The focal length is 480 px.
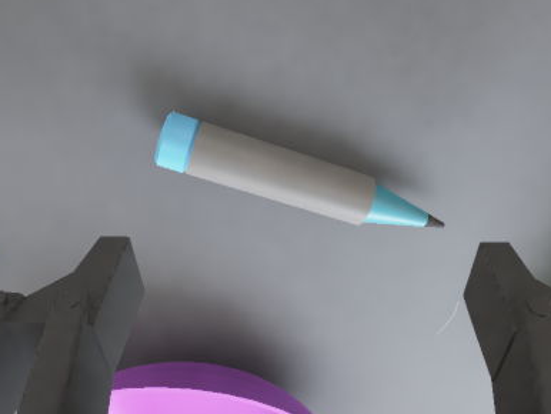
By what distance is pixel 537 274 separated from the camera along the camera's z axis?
6.57 inches

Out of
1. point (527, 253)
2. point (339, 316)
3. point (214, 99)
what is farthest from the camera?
point (339, 316)

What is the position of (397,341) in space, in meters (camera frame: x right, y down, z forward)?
(0.052, 0.057, 0.201)

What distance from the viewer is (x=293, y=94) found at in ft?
0.41

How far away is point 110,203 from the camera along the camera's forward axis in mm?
158

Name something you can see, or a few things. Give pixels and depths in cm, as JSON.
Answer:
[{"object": "bowl", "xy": [187, 409], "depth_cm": 24.5}, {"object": "marker", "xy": [281, 174], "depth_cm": 12.7}]

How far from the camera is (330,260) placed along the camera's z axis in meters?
0.17

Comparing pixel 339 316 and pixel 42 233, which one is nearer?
pixel 42 233

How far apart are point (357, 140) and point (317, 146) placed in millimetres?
12

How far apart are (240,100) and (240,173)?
2.0cm

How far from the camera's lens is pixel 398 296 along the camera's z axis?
0.591 feet

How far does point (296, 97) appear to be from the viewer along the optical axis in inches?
4.98

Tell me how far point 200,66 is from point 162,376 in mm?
120

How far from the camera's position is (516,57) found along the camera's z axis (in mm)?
114

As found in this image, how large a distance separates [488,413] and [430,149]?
172 mm

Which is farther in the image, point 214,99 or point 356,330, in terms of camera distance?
point 356,330

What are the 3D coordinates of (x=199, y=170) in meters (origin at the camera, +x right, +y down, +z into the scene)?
(-0.020, -0.010, 0.127)

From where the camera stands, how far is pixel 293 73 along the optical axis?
122mm
